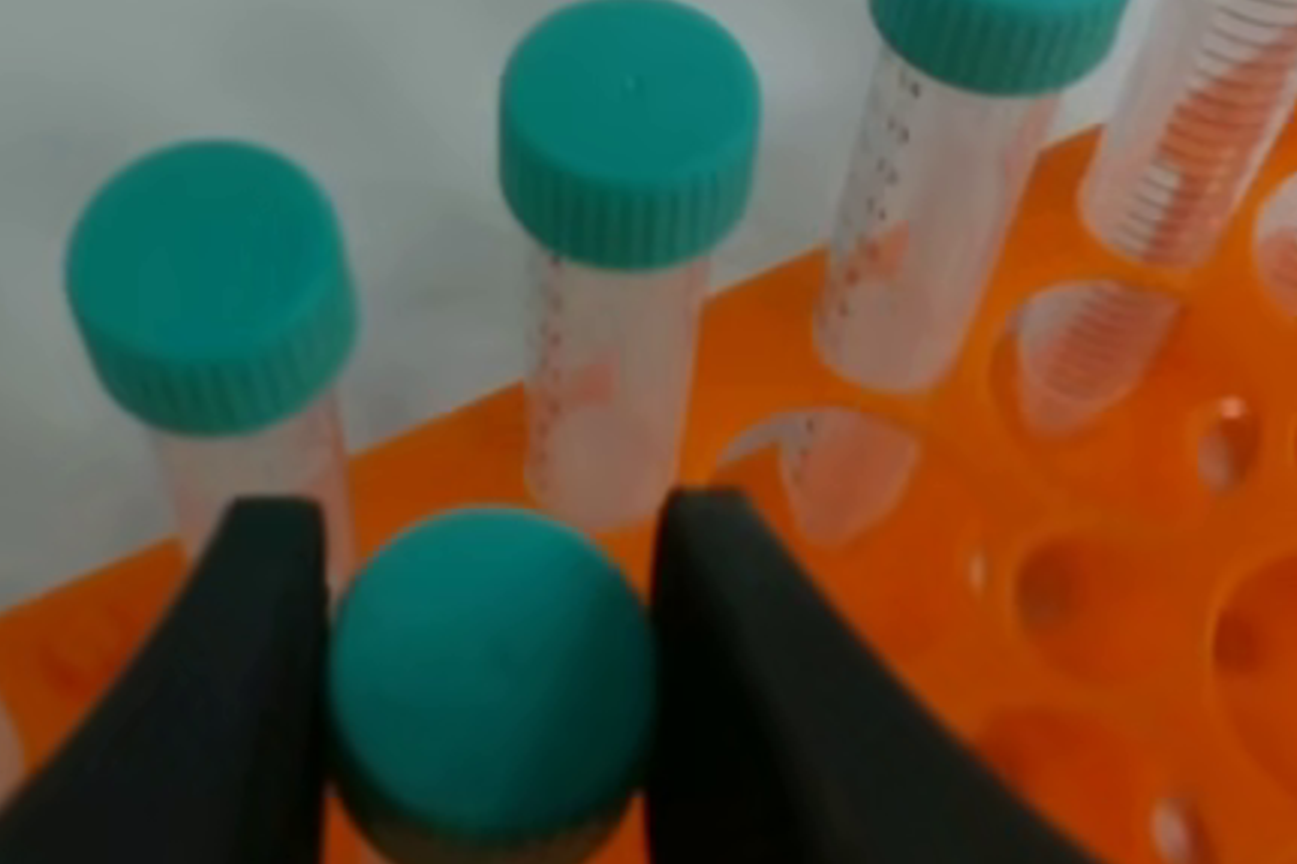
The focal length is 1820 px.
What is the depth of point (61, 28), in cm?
30.4
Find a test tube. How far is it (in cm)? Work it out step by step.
Location: (489, 690)
Opposite edges: (329, 701), (654, 701)
Size in the image = 654 - 329 = 325 px
Physical size ≈ 1.9 cm
Depth = focal length * physical size / size in the image = 1820 * 1.9 / 325 = 10.6 cm
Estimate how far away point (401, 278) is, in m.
0.273
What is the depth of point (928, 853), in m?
0.076
